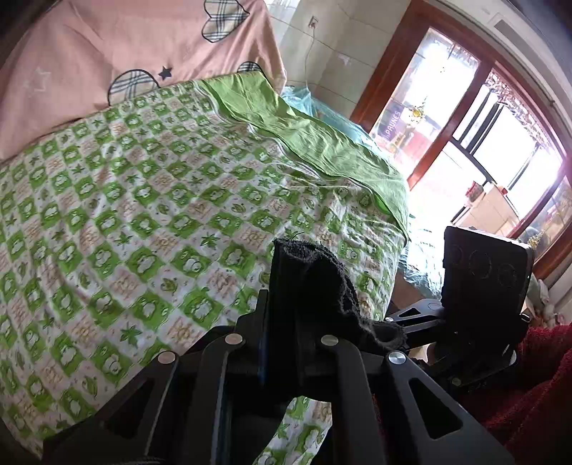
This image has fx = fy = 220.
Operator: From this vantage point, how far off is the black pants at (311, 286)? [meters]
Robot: about 0.099 m
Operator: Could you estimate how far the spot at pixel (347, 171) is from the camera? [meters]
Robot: about 0.528 m
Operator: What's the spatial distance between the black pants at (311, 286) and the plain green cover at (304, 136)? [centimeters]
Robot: about 56.9 cm
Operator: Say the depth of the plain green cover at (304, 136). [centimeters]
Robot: about 57.1 cm
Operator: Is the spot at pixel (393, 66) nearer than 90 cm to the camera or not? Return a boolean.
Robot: false
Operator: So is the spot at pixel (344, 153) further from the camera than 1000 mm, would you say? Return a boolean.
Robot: false
